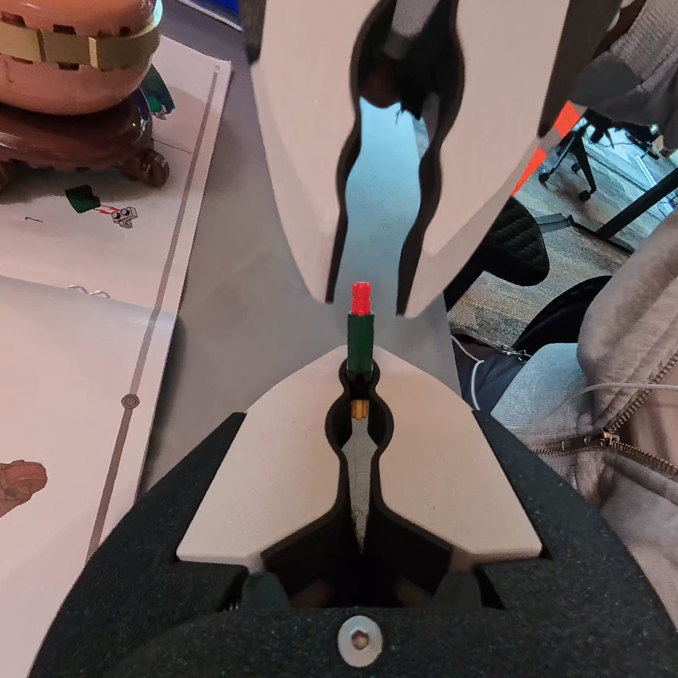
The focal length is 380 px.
Input: What's the camera's distance to the open instruction booklet at 27,363? Answer in a sentence.
Output: The camera is separated from the open instruction booklet at 27,363 by 128 millimetres.
Input: Where along the depth axis is the thin Lego rod assembly at 360,334, counting from the camera? Answer in a sentence.
Output: The camera sees the thin Lego rod assembly at 360,334 at a depth of 102 millimetres.
Input: Estimate the distance between the camera and the grey table at 220,295. Answer in a sentence.
Output: The picture puts the grey table at 220,295 at a depth of 174 millimetres.
Input: How far do you reckon the thin Lego rod assembly at 360,334 is from the grey table at 220,295? Answer in a sentence.
Output: The distance separating the thin Lego rod assembly at 360,334 and the grey table at 220,295 is roughly 94 millimetres.
Input: What's the distance to the dark brown footed stand at 42,146 from the camera position? Answer in a sentence.
Output: The scene depth at the dark brown footed stand at 42,146 is 147 millimetres.
Input: Camera distance of the salmon-coloured Lego bowl model at 17,18? Answer in a sentence.
Output: From the viewpoint of this photo, the salmon-coloured Lego bowl model at 17,18 is 117 millimetres away.
